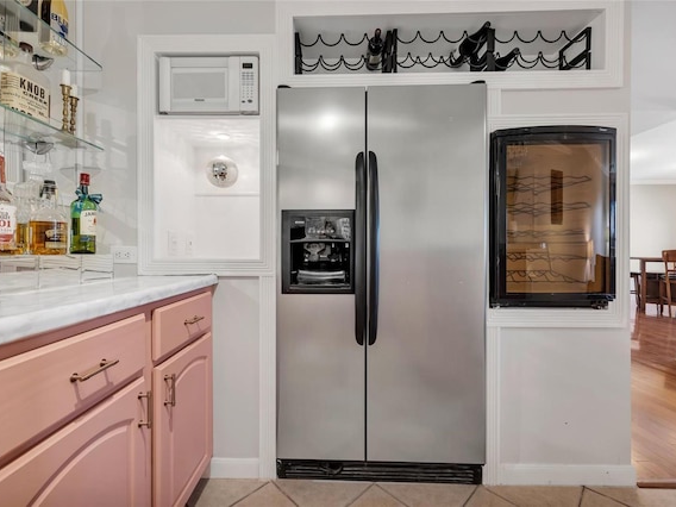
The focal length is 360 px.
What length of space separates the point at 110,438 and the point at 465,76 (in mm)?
1985

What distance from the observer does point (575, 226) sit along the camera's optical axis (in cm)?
180

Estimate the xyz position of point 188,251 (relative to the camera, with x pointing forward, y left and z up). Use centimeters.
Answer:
(215, 90, 1)

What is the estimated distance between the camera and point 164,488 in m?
1.23

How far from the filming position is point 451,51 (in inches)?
82.4

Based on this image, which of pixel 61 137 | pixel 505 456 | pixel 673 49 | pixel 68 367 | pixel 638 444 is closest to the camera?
pixel 68 367

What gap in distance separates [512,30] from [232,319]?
6.96ft

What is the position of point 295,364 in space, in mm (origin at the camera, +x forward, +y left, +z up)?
(1714, 204, -530)

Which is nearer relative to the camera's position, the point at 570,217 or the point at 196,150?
the point at 570,217

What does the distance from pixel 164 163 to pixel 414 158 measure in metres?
1.27

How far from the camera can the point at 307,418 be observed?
172cm

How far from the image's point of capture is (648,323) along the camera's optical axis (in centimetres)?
544

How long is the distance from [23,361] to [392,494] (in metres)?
1.59

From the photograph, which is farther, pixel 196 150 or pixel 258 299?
pixel 196 150

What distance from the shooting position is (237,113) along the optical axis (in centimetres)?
178

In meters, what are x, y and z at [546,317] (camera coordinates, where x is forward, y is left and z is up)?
(1.79, -1.01, -0.31)

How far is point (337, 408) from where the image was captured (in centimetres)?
171

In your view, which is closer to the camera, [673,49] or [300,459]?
[300,459]

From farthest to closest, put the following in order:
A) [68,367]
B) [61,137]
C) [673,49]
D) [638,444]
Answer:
[673,49] > [638,444] > [61,137] > [68,367]

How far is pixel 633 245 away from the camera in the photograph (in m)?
9.19

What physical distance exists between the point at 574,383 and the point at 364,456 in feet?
3.51

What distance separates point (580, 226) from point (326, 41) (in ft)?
5.39

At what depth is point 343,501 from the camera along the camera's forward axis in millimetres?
1619
